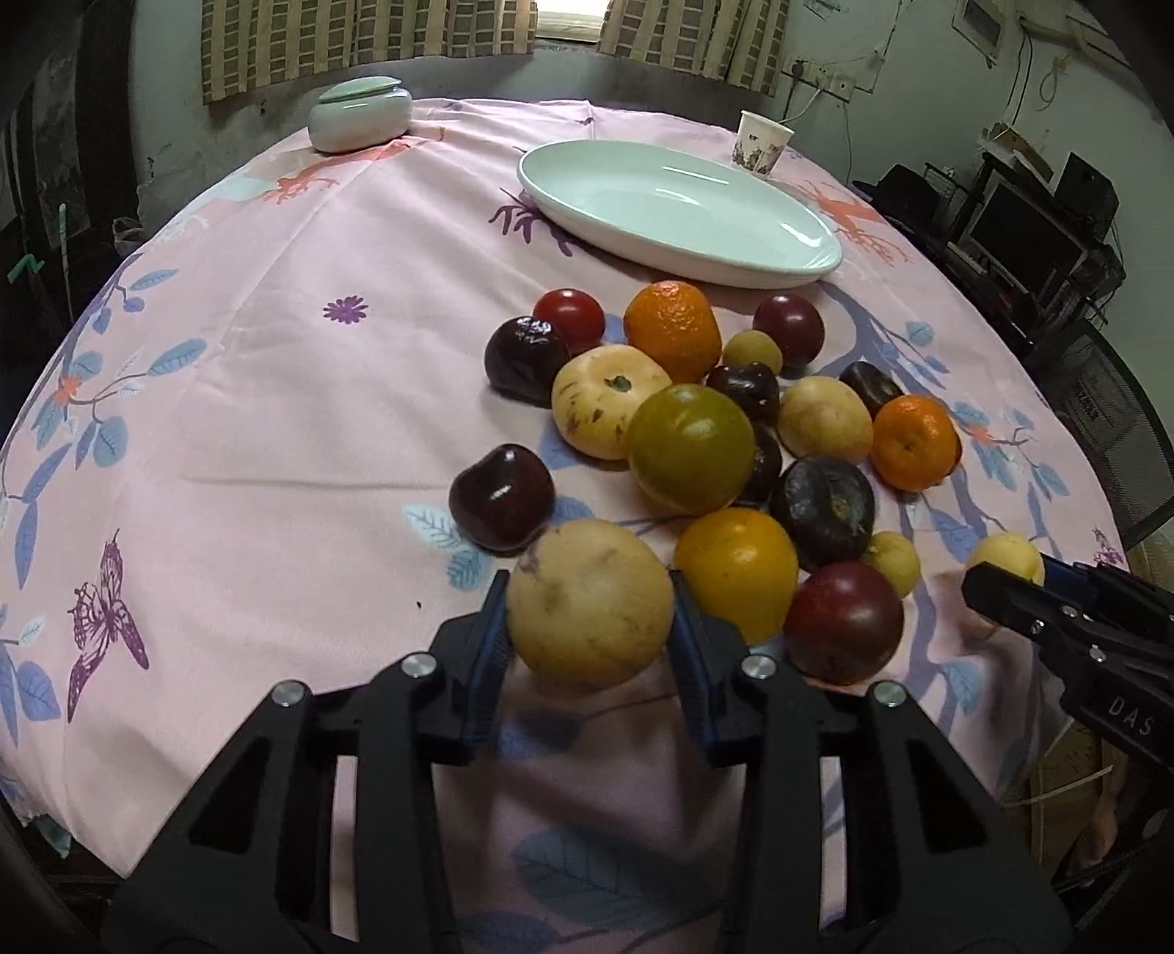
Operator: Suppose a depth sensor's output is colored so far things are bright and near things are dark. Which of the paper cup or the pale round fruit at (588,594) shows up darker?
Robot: The pale round fruit
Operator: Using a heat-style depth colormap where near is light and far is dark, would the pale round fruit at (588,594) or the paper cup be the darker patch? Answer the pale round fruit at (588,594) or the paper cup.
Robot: The paper cup
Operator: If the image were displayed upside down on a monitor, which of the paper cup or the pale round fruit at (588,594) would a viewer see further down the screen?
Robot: The paper cup
